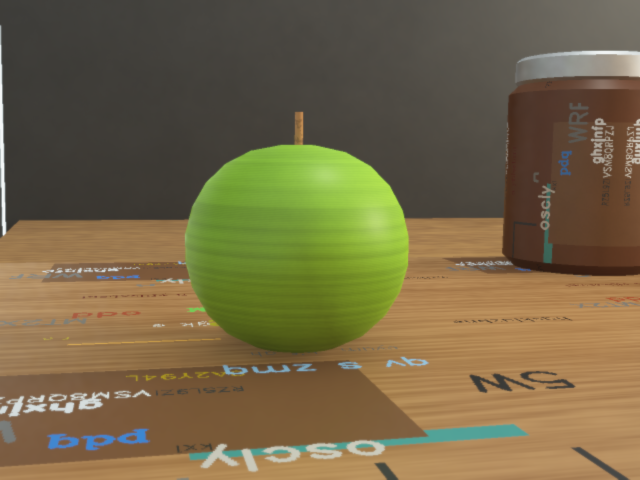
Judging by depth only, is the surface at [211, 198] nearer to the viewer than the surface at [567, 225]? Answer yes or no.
Yes

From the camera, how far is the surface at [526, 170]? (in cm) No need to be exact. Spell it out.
Forty-three centimetres

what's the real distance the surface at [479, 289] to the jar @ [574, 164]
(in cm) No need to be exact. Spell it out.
Ten centimetres

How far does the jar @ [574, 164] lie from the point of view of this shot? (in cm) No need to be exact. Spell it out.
Forty-one centimetres

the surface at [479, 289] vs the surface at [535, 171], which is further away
The surface at [535, 171]

